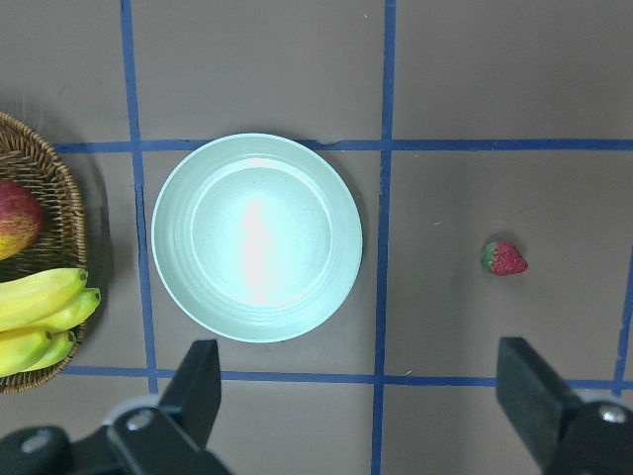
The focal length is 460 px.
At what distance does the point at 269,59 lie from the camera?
41.8 centimetres

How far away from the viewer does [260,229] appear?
442 mm

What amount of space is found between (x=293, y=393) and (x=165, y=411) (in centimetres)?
39.1

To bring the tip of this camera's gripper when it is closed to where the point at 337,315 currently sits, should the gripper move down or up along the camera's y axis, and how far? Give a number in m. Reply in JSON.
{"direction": "down", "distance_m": 0.040}

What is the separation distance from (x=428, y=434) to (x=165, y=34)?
0.47 metres

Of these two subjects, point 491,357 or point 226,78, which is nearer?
point 226,78

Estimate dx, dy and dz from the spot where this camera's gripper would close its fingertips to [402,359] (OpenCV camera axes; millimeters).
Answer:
(66, 86, 306)

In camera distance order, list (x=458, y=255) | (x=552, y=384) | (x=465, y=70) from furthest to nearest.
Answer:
(x=458, y=255) → (x=465, y=70) → (x=552, y=384)

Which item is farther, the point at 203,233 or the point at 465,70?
the point at 203,233

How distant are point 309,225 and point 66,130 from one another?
249mm

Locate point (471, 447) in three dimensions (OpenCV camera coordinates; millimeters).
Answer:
(152, 219, 479)

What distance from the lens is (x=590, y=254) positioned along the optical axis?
0.43 metres

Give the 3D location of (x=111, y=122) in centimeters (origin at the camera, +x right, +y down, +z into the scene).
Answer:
(-20.1, -10.8, 43.7)

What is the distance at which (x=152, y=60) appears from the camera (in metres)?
0.42

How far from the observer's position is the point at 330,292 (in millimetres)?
441

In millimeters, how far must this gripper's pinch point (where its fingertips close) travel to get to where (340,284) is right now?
278

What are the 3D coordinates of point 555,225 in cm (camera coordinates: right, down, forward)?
(21.5, -1.0, 43.1)

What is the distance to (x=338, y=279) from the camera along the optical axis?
0.44 metres

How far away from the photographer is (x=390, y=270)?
0.45m

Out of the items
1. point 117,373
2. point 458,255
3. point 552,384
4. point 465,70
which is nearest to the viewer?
point 552,384

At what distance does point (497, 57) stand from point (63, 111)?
1.321 feet

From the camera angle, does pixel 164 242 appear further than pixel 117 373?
No

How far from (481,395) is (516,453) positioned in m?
0.08

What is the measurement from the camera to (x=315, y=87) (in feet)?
1.38

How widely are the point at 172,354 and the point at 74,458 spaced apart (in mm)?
405

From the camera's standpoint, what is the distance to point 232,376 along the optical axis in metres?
0.48

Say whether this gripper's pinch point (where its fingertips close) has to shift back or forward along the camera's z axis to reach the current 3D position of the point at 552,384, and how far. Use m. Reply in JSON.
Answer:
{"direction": "back", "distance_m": 0.045}
